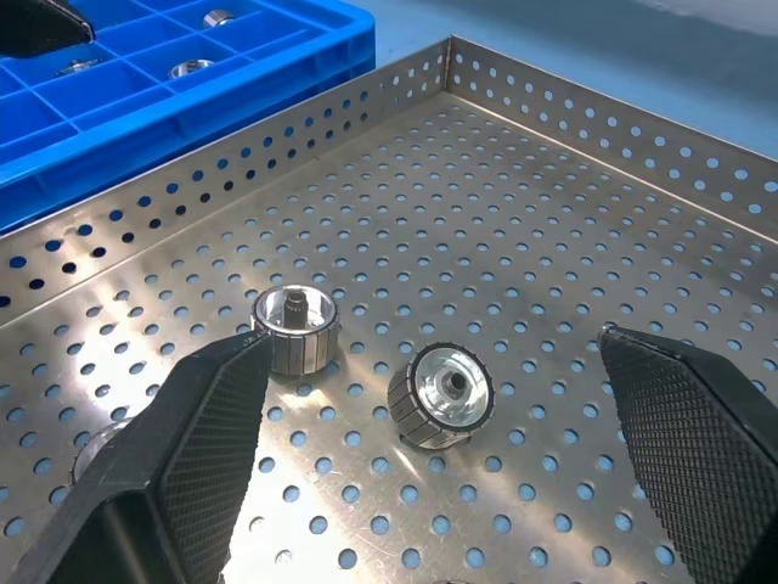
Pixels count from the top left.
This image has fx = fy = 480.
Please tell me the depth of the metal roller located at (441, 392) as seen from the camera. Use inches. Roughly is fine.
7
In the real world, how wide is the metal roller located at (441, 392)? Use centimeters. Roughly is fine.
5
